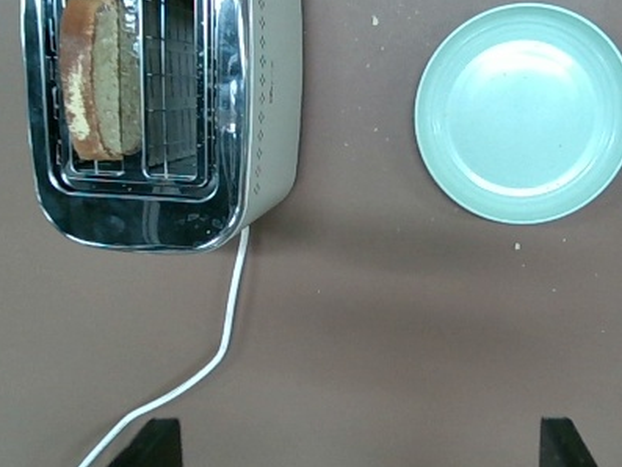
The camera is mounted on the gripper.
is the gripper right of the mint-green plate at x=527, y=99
no
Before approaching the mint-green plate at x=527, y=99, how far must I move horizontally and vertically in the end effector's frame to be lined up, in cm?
12.6 to the right and 12.1 up
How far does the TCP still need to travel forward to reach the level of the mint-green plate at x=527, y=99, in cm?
41.0
